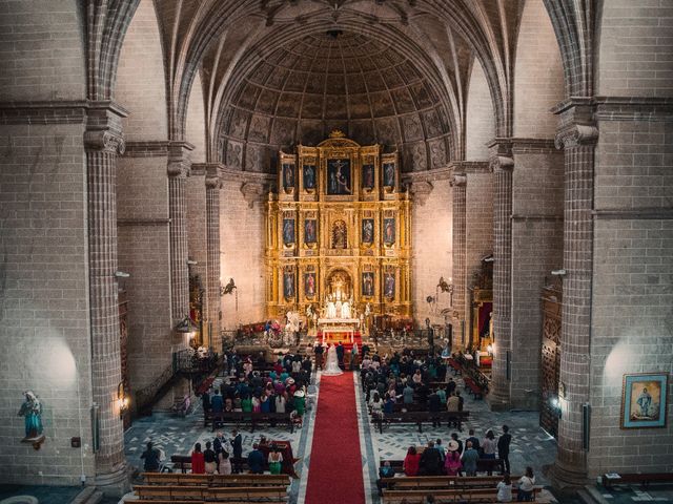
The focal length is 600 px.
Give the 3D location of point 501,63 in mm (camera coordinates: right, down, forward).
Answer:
(5945, -6818, 21797)

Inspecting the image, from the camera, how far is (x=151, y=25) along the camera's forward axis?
20.7 m

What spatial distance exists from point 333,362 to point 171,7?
1665 centimetres

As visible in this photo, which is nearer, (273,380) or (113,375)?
(113,375)

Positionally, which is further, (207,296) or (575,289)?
(207,296)

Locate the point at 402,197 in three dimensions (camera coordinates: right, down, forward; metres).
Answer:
(4.02, -3.31, 36.91)

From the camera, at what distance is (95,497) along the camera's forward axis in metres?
14.7

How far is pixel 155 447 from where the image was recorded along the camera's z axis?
1889 cm

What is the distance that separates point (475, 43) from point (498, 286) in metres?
9.33

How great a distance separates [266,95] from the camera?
35938 millimetres

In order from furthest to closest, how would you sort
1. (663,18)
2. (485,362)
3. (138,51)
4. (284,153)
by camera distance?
1. (284,153)
2. (485,362)
3. (138,51)
4. (663,18)

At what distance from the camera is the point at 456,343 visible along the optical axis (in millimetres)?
30984

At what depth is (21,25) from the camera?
14672 mm

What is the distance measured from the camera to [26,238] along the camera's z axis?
15000 mm

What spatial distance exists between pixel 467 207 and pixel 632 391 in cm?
1582

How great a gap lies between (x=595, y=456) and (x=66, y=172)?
590 inches

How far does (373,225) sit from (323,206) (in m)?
3.36

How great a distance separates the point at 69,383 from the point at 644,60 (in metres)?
16.3

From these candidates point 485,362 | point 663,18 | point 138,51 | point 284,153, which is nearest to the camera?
point 663,18

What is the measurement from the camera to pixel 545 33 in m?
20.6

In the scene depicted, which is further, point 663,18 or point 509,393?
point 509,393

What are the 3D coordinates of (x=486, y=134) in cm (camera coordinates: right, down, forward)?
(740, -579, 2980)

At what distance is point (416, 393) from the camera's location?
2191 centimetres
